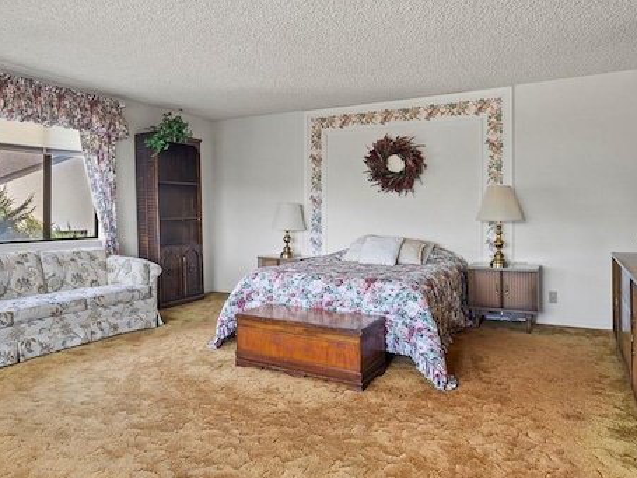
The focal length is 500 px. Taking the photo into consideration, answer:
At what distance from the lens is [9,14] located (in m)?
2.87

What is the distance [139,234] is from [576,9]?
14.9 feet

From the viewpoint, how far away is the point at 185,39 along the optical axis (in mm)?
3426

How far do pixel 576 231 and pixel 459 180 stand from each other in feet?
3.85

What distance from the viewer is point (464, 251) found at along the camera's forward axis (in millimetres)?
5319

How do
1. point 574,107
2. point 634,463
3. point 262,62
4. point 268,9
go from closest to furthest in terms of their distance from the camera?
point 634,463 < point 268,9 < point 262,62 < point 574,107

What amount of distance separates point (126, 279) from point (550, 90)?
4448mm

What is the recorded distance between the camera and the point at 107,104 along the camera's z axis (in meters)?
4.94

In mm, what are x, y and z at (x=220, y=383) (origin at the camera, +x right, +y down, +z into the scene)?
(-647, 944, 3265)

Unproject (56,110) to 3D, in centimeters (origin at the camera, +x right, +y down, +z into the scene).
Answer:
(-243, -119, 442)

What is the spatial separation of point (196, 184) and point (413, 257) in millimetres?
2857

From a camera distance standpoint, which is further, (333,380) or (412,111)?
(412,111)

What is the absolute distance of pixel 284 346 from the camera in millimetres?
3460

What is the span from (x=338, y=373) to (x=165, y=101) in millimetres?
3708

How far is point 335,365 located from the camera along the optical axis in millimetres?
3288

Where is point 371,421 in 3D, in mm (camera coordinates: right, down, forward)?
(280, 977, 2748)

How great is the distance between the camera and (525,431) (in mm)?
2661

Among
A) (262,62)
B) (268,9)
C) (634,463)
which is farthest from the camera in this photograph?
(262,62)

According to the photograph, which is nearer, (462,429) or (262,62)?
(462,429)

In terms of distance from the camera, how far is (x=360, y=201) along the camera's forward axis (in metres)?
5.82

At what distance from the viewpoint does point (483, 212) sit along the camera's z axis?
187 inches

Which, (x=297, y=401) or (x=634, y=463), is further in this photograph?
(x=297, y=401)

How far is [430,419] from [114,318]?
2872 mm
